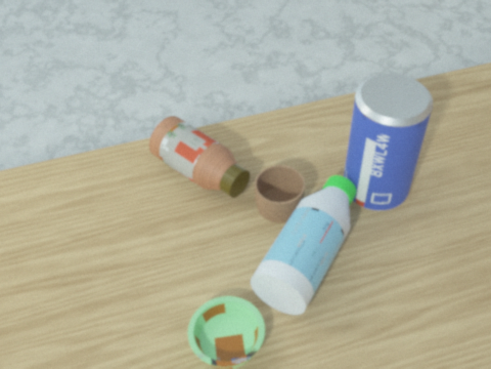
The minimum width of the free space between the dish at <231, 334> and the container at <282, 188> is 9.3 centimeters.
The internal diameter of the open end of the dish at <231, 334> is 5.3 centimeters.
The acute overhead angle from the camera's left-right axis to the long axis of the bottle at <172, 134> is 41°.
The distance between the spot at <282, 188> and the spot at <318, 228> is 10.1 centimeters.
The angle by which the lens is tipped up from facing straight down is 40°.
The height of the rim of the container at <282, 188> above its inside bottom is 2.9 centimeters.
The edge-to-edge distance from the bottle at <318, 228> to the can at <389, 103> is 0.5 centimeters.
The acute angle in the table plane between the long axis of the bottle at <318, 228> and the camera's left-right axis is 60°.
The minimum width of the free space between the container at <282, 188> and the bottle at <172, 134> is 1.0 centimeters.
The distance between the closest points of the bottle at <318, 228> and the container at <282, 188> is 0.4 centimeters.
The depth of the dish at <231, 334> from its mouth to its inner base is 1.3 centimeters.
